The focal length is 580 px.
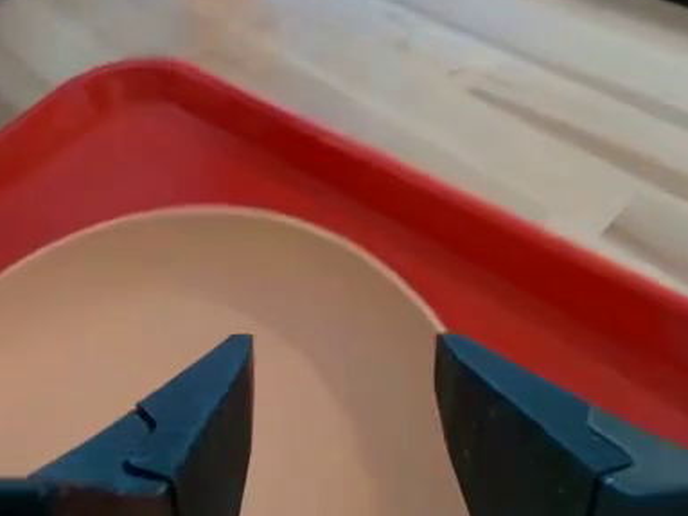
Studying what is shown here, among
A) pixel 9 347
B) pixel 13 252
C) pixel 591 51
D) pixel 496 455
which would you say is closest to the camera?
pixel 496 455

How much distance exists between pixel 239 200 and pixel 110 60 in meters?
0.187

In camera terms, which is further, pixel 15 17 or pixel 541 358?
pixel 15 17

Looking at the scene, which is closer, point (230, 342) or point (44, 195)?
point (230, 342)

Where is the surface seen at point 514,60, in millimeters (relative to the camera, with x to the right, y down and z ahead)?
(104, -122, 368)

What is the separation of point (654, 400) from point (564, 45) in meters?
0.230

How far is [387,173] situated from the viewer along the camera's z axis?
29.1 centimetres

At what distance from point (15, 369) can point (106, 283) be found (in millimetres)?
42

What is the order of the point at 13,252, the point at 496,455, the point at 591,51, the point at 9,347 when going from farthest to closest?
1. the point at 591,51
2. the point at 13,252
3. the point at 9,347
4. the point at 496,455

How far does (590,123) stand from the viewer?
0.331 m

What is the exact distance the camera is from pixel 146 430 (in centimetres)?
6.5

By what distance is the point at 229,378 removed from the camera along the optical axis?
3.18 inches

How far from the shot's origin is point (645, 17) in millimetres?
379

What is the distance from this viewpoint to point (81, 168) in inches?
13.70

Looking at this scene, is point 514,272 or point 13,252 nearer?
point 514,272

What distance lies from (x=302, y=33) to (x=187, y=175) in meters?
0.145

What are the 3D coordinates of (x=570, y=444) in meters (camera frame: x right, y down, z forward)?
(0.025, 0.021, 0.067)

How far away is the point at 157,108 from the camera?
374 mm

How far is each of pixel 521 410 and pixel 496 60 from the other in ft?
1.099

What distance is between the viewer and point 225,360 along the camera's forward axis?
8.9cm

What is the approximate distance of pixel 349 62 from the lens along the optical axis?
1.257ft

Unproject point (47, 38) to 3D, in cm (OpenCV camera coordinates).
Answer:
(-23.6, -17.5, 44.1)

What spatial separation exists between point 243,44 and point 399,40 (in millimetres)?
110
